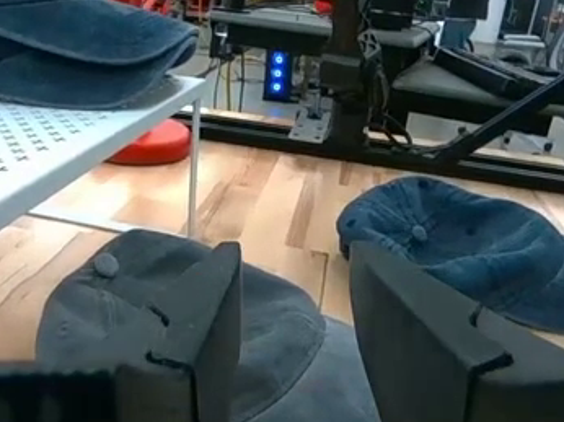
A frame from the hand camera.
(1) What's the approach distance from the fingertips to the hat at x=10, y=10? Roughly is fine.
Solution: The forward offset of the hat at x=10, y=10 from the gripper's fingertips along the gripper's pointing direction is 25cm.
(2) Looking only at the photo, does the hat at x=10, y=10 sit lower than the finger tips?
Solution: No.
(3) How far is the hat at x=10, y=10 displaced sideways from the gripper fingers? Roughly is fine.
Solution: The arm's lateral step to align the jaws with the hat at x=10, y=10 is 16cm to the left.
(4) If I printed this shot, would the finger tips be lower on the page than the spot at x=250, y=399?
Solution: No.
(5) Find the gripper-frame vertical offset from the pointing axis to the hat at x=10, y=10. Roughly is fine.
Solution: In the gripper frame, the vertical correction needed to align with the hat at x=10, y=10 is 4cm up.
